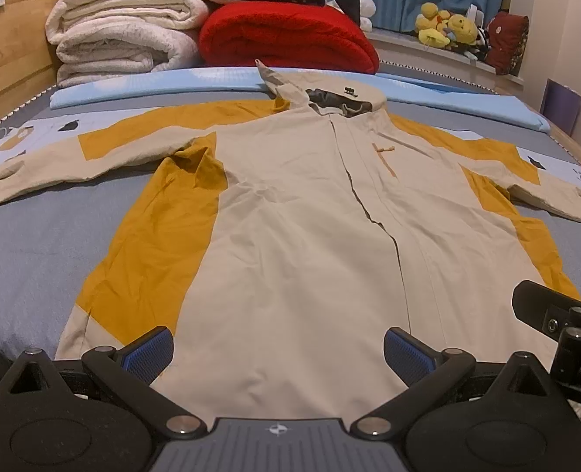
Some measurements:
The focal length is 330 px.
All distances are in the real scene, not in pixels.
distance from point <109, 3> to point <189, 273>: 1.044 meters
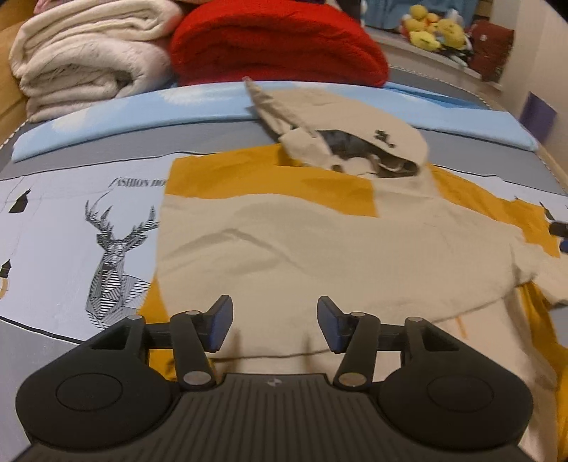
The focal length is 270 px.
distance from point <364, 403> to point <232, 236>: 0.228 meters
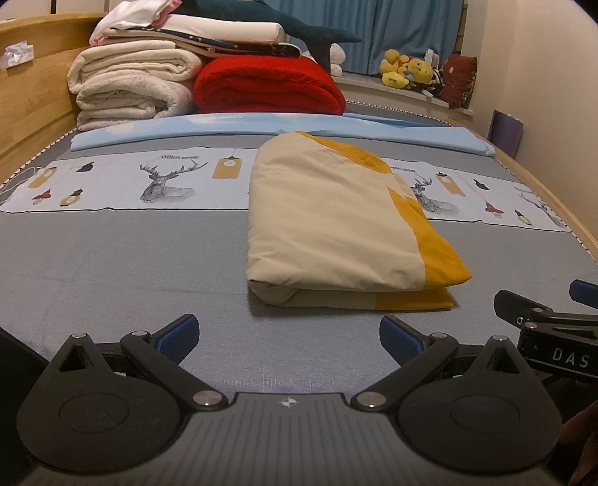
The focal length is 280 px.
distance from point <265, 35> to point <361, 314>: 1.004 meters
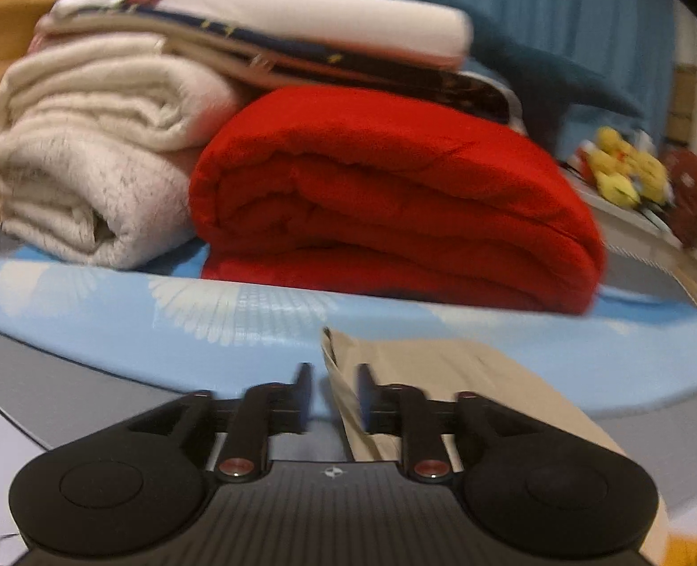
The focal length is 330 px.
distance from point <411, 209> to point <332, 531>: 0.296 meters
